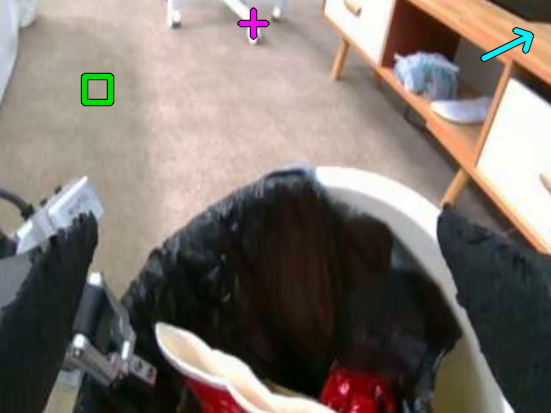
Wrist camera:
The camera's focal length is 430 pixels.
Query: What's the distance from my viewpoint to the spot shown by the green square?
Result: 140 centimetres
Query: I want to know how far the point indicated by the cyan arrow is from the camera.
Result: 117 centimetres
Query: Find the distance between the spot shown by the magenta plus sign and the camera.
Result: 196 centimetres
